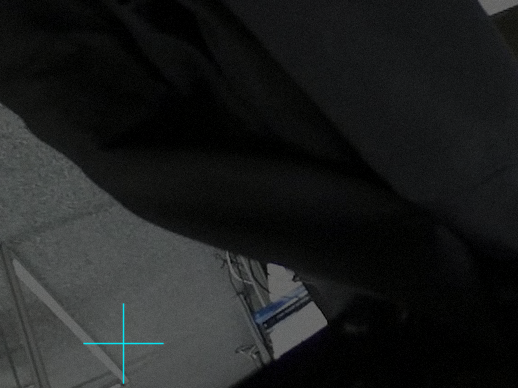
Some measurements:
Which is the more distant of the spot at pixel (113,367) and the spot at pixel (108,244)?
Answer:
the spot at pixel (113,367)
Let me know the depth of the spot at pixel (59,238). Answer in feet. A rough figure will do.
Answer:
9 ft
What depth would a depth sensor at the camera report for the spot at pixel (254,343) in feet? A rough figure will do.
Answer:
19 ft
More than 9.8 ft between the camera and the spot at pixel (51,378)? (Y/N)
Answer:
Y
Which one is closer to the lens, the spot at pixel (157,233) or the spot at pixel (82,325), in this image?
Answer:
the spot at pixel (157,233)
